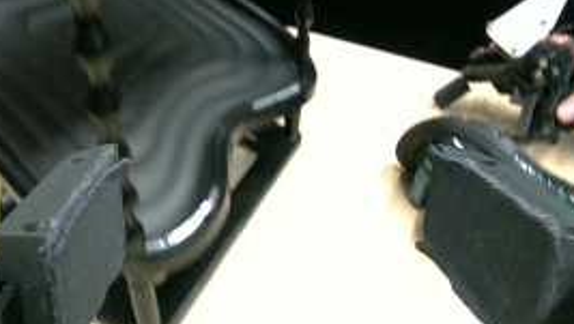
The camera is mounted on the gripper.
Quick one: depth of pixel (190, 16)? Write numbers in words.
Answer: sixteen inches
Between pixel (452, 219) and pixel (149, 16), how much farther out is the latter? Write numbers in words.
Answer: eleven inches
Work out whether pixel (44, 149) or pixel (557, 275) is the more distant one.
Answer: pixel (44, 149)
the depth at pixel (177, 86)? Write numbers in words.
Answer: thirteen inches
